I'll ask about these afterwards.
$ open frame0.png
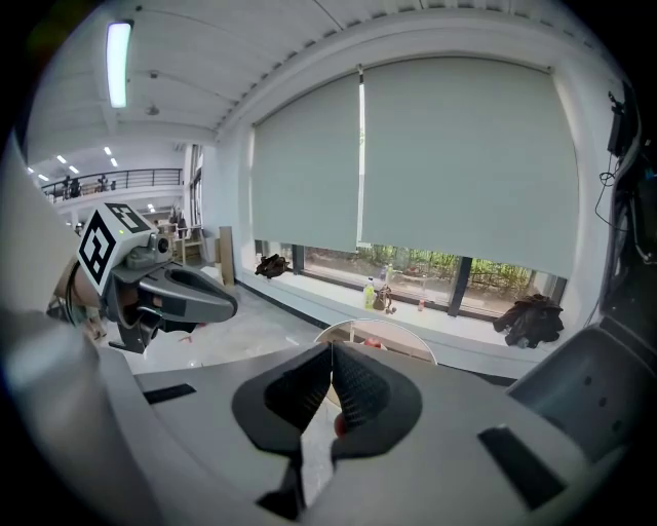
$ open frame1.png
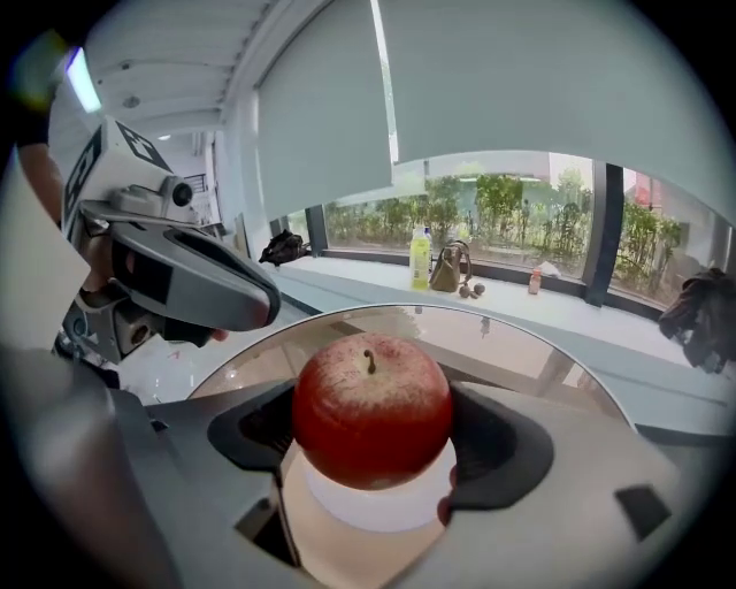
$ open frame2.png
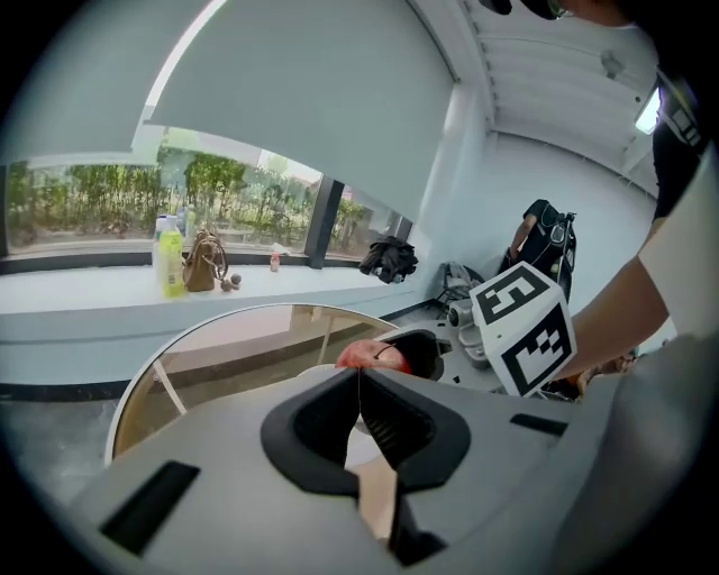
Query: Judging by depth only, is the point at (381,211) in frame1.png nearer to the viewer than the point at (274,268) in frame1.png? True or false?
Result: True.
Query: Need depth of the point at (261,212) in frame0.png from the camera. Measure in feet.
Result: 7.2 feet.
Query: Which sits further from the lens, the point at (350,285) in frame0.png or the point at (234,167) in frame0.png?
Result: The point at (234,167) in frame0.png.
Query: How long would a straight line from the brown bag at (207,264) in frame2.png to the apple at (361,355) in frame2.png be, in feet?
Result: 1.9 feet.
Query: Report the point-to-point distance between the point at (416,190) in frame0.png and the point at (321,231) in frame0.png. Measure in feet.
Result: 3.2 feet.
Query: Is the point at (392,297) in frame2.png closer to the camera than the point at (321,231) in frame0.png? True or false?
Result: True.
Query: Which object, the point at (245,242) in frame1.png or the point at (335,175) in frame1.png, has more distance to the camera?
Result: The point at (245,242) in frame1.png.
